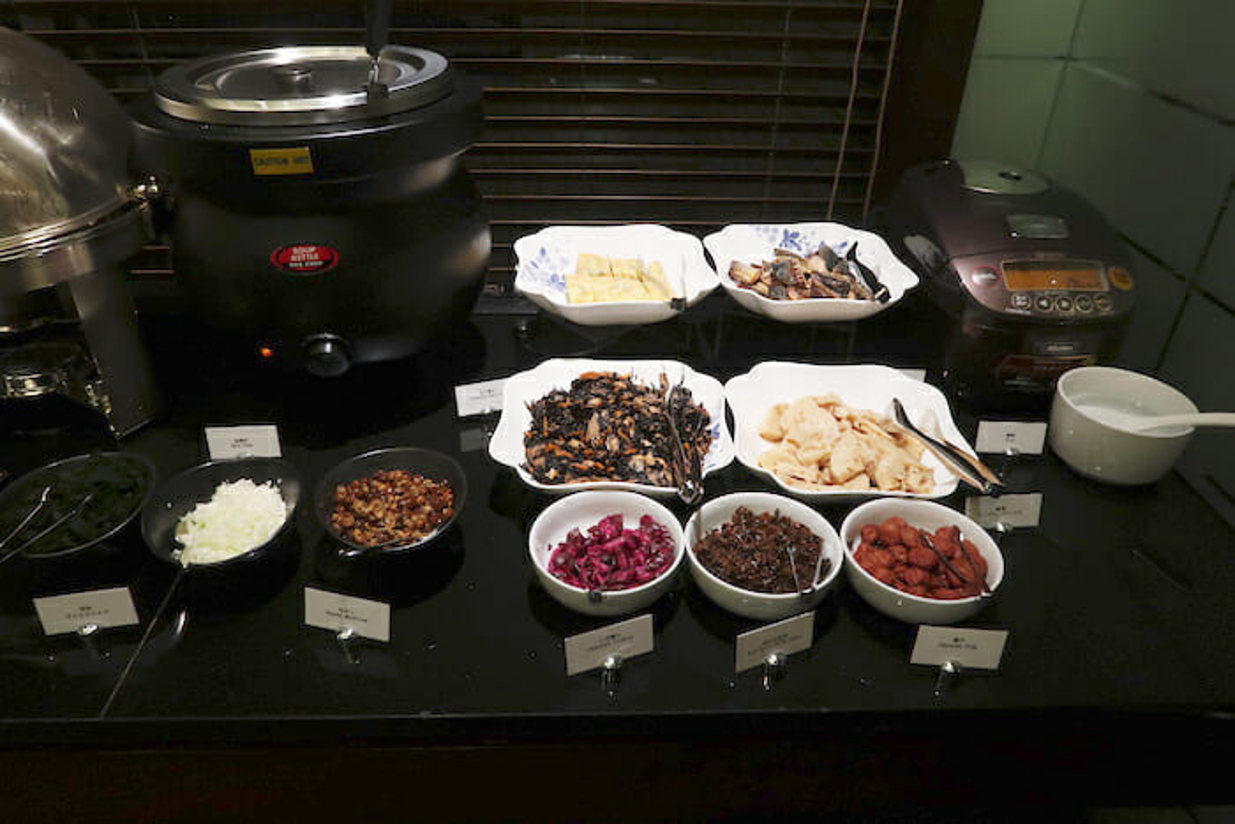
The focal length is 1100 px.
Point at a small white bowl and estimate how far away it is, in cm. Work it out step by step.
Location: (805, 246)
Endpoints: (708, 253), (916, 283)
Span in pixels = √((916 − 708)² + (283 − 253)²) = 210 px
Actual span ≈ 21.3 cm
Depth = focal length × actual span ÷ span in pixels = 1100 × 21.3 ÷ 210 = 111.6 cm
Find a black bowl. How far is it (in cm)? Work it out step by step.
Location: (203, 491)
Endpoints: (142, 528), (299, 479)
Span in pixels = √((299 − 142)² + (528 − 479)²) = 164 px
Actual span ≈ 12.7 cm
Depth = focal length × actual span ÷ span in pixels = 1100 × 12.7 ÷ 164 = 85.2 cm
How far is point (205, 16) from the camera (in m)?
1.18
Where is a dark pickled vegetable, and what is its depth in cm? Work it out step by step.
Location: (763, 553)
Endpoints: (696, 544), (830, 561)
Span in pixels = √((830 − 696)² + (561 − 544)²) = 135 px
Actual span ≈ 9.8 cm
Depth = focal length × actual span ÷ span in pixels = 1100 × 9.8 ÷ 135 = 79.9 cm
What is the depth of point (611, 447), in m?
0.89
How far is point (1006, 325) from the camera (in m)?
0.94
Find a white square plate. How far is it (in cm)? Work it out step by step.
Location: (574, 369)
Endpoints: (498, 420), (724, 410)
Span in pixels = √((724 − 498)² + (420 − 410)²) = 226 px
Actual span ≈ 19.5 cm
Depth = focal length × actual span ÷ span in pixels = 1100 × 19.5 ÷ 226 = 94.9 cm
